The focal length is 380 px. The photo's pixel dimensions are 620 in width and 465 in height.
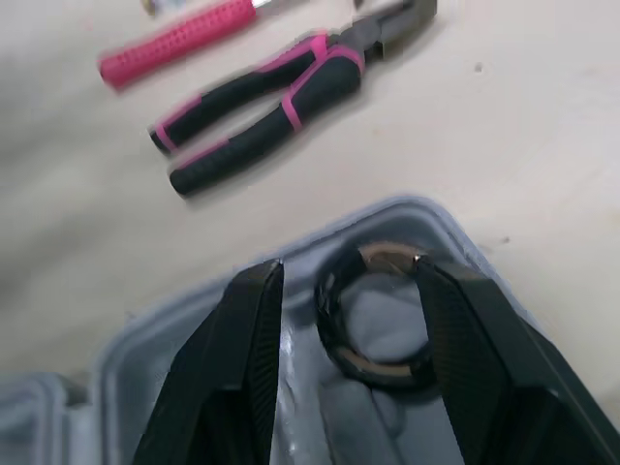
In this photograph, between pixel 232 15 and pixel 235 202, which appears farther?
pixel 232 15

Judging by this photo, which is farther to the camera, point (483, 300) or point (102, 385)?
point (102, 385)

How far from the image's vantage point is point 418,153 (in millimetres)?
158

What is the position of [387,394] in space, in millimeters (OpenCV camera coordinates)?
(20, 42, 101)

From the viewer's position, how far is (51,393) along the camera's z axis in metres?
0.118

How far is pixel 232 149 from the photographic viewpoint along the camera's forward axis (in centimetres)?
16.6

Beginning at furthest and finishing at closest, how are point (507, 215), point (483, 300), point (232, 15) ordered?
point (232, 15) → point (507, 215) → point (483, 300)

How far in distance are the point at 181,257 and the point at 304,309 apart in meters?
0.069

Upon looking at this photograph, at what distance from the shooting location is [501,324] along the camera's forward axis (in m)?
0.067

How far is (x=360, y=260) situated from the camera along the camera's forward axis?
0.388ft

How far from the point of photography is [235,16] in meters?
0.229

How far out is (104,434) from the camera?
0.112 m

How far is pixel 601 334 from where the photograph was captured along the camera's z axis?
10.4cm

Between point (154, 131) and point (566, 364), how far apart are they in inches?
7.39

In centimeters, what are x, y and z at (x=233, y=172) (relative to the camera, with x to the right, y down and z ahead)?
(-3.6, -2.8, 17.2)

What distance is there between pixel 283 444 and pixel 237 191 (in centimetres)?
10.8

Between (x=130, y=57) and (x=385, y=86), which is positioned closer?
(x=385, y=86)

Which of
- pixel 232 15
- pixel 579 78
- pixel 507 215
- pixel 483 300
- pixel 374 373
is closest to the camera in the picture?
pixel 483 300

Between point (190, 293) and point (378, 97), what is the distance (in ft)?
0.415

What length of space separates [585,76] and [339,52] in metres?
0.105

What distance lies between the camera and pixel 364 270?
11.9 centimetres

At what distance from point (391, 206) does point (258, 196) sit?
70 millimetres

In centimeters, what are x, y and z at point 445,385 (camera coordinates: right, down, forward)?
(3.3, 3.7, 9.4)
